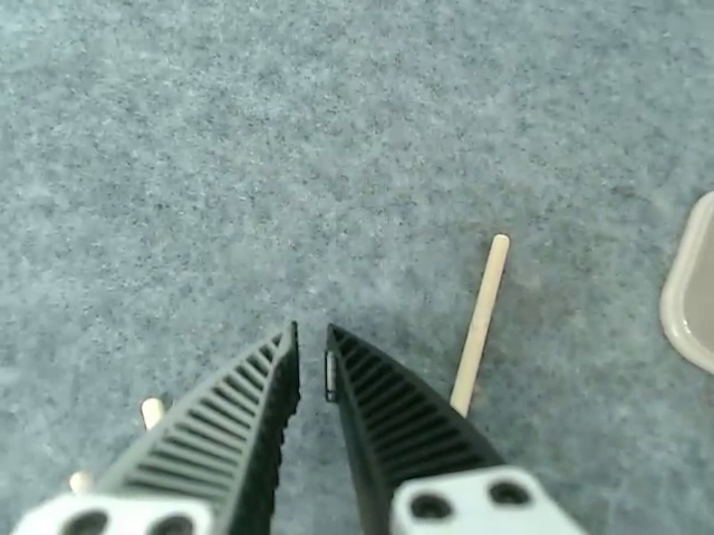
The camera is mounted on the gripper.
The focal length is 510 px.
From where this photo was taken, how far away is point (431, 313)?
Options: 169 mm | 87 mm
Answer: 169 mm
What's the depth to point (551, 439)?
Options: 79 mm | 38 mm | 163 mm | 18 mm
Answer: 163 mm
Could you estimate how far point (499, 38) is from the camera?
Options: 100 mm | 189 mm
Answer: 189 mm
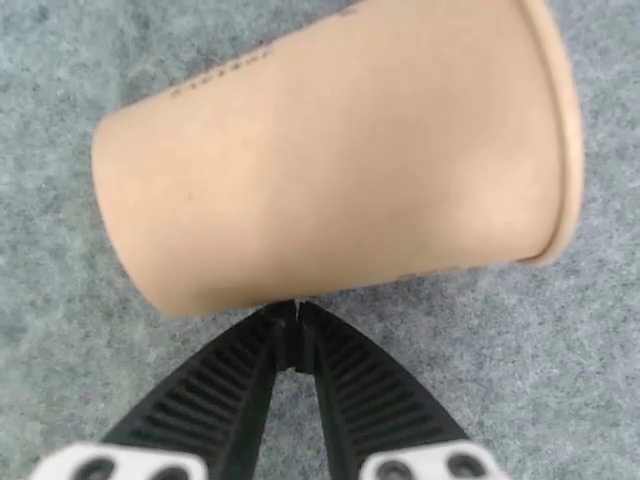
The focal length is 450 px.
From where this photo was taken, how far away is point (595, 110)?
Options: 54 mm | 145 mm | 89 mm
Answer: 145 mm
What's the depth to point (133, 208)?
Options: 53 mm | 17 mm | 92 mm | 30 mm
Answer: 92 mm
Could you estimate how far point (337, 411) is from the camera?
Options: 123 mm | 173 mm | 88 mm | 63 mm
Answer: 88 mm
